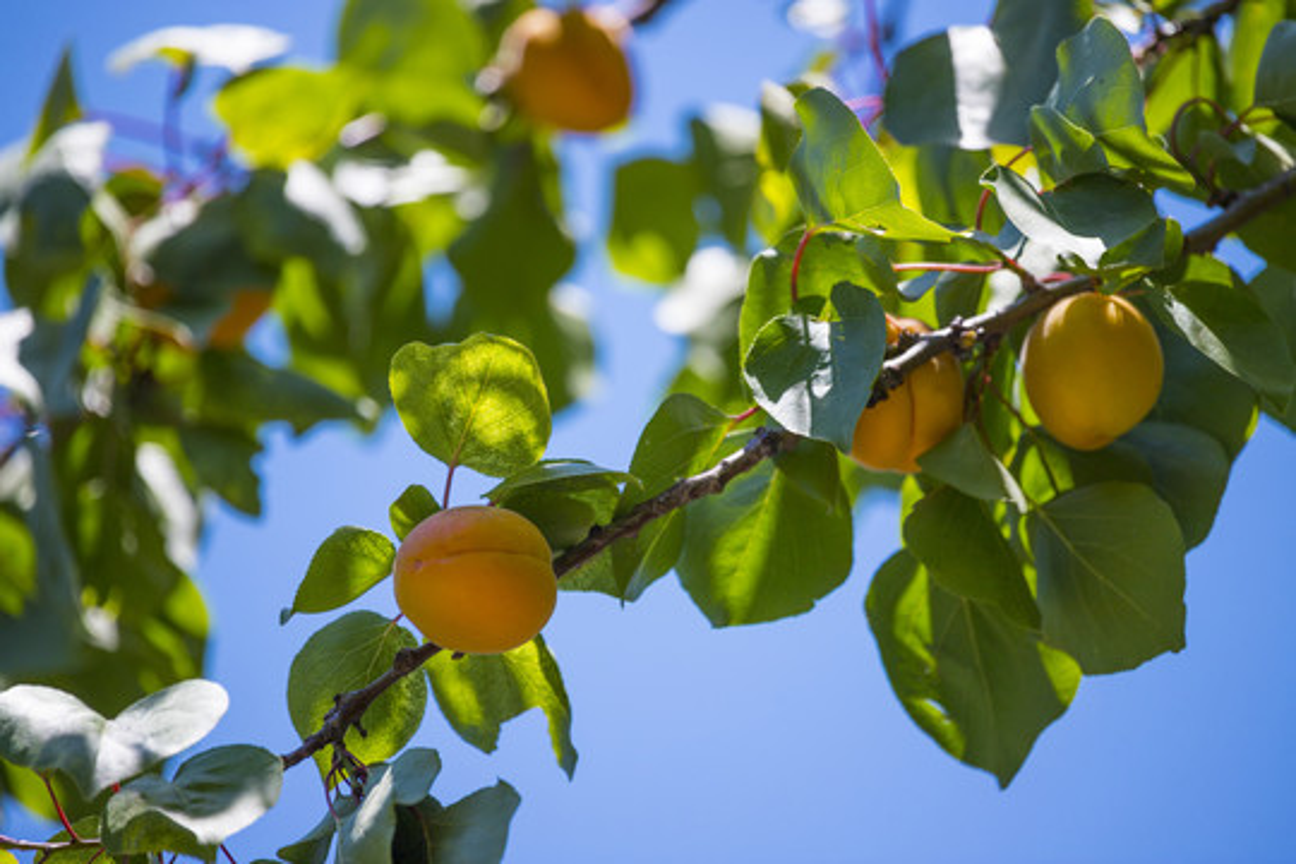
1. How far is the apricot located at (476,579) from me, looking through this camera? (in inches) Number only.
21.6
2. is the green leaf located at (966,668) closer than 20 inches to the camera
Nope
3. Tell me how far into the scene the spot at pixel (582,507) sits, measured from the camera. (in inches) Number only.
23.2
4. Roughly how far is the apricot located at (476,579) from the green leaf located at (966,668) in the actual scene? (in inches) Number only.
7.5
